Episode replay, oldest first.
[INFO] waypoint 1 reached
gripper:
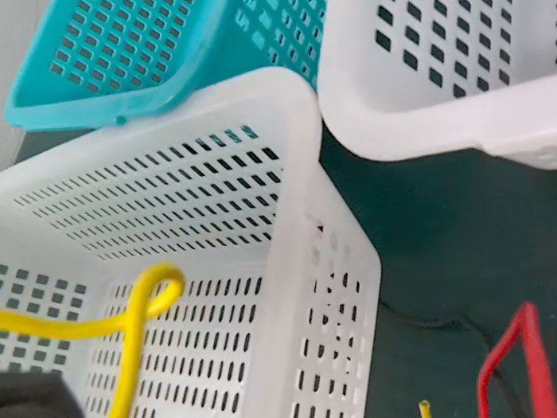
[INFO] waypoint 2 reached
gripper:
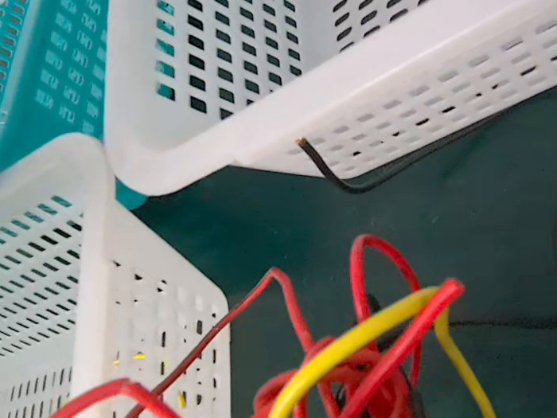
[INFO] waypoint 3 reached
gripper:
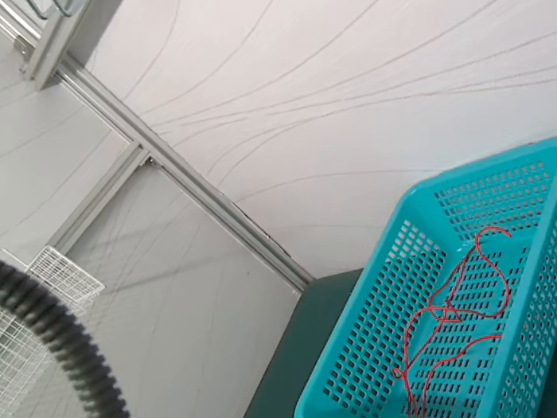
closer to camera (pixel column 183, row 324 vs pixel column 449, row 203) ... Pixel column 449, row 203
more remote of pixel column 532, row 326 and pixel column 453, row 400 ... Pixel column 453, row 400
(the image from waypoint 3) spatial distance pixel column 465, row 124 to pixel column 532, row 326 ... 24.7 cm
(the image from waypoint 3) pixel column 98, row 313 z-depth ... 86.8 cm
